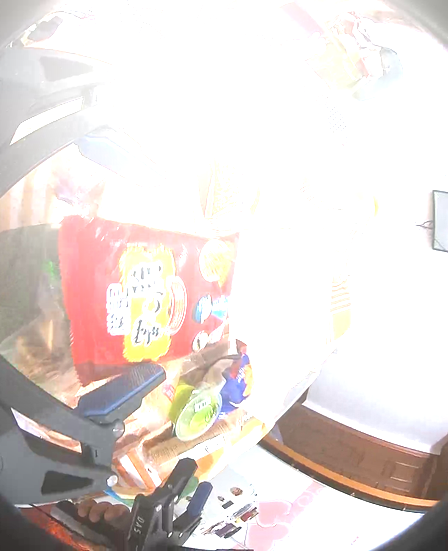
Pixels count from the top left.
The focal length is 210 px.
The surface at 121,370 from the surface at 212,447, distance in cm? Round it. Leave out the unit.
18

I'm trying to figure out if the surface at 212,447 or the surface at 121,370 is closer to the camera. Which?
surface at 121,370

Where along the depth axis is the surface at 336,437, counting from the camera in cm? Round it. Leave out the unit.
146

